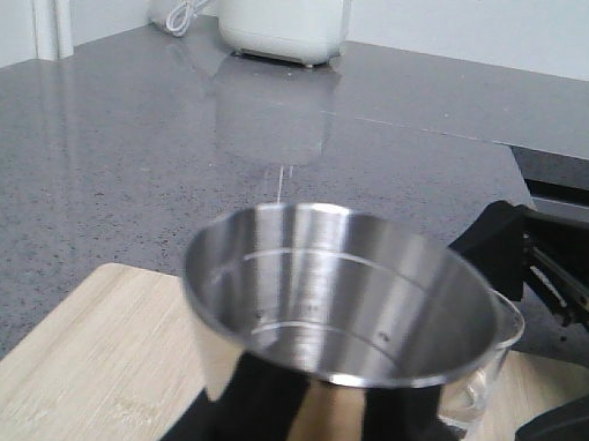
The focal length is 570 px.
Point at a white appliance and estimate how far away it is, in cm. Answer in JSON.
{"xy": [286, 23], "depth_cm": 87.1}
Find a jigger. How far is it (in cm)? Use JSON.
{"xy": [337, 335], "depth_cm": 10.8}
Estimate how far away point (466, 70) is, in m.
1.11
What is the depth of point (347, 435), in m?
0.07
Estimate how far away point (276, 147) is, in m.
0.59
